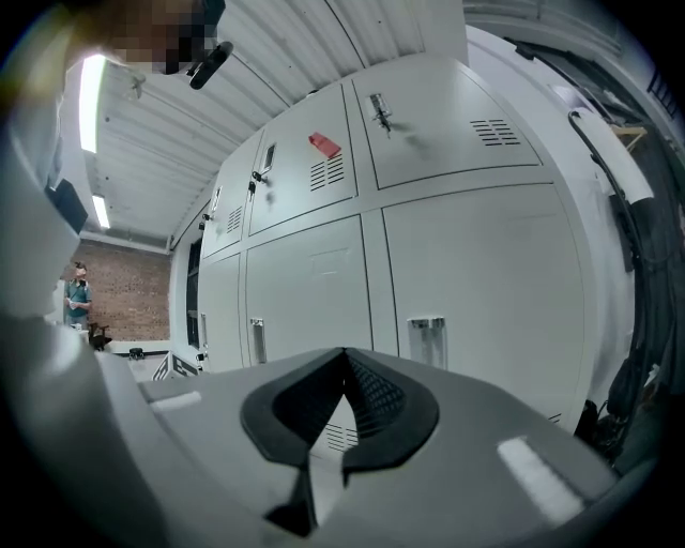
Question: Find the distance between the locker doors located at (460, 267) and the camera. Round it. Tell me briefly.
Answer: Its depth is about 16 centimeters.

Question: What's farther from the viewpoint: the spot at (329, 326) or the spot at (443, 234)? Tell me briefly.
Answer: I'd go with the spot at (329, 326).

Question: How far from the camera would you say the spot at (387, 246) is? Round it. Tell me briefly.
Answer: It's about 20 centimeters away.

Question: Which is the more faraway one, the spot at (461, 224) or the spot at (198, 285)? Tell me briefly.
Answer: The spot at (198, 285).

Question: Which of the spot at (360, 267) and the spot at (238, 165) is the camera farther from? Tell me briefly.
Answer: The spot at (238, 165) is deeper.

